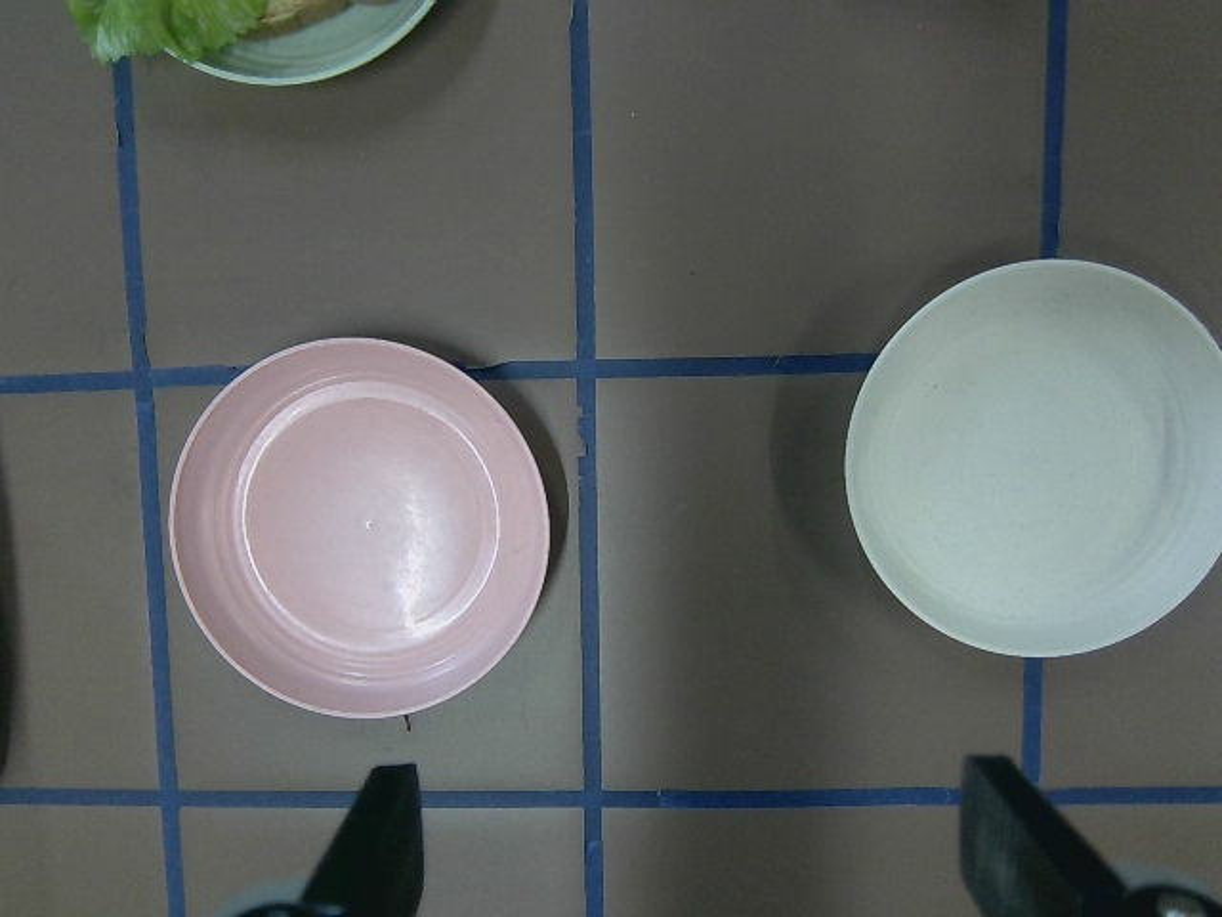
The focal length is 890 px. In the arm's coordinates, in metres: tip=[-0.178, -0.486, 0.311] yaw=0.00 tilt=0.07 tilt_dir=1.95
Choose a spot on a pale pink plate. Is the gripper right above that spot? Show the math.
Pale pink plate: pixel (359, 528)
Going straight down, the gripper lands at: (658, 535)
Offset right in the image ~ -0.164 m
Offset up in the image ~ 0.007 m
Image right, in the arm's axes = (cos(yaw), sin(yaw)) = (cos(0.00), sin(0.00)) = (1.000, 0.000)
Image up, in the arm's axes = (-sin(yaw), cos(yaw)) = (0.000, 1.000)
Move = offset right * image right + offset up * image up = -0.164 * (1.000, 0.000) + 0.007 * (0.000, 1.000) = (-0.164, 0.007) m
Target = tip + move = (-0.178, -0.486) + (-0.164, 0.007) = (-0.342, -0.479) m
Distance to move = sqrt((-0.164)**2 + 0.007**2) = 0.164 m
Lined up (within 0.02 m)? 0.164 >= 0.02, so no
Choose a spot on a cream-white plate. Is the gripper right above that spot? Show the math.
Cream-white plate: pixel (1041, 461)
Going straight down, the gripper lands at: (658, 535)
Offset right in the image ~ 0.202 m
Offset up in the image ~ 0.038 m
Image right, in the arm's axes = (cos(yaw), sin(yaw)) = (cos(0.00), sin(0.00)) = (1.000, 0.000)
Image up, in the arm's axes = (-sin(yaw), cos(yaw)) = (0.000, 1.000)
Move = offset right * image right + offset up * image up = 0.202 * (1.000, 0.000) + 0.038 * (0.000, 1.000) = (0.202, 0.038) m
Target = tip + move = (-0.178, -0.486) + (0.202, 0.038) = (0.024, -0.448) m
Distance to move = sqrt(0.202**2 + 0.038**2) = 0.206 m
Lined up (within 0.02 m)? 0.206 >= 0.02, so no
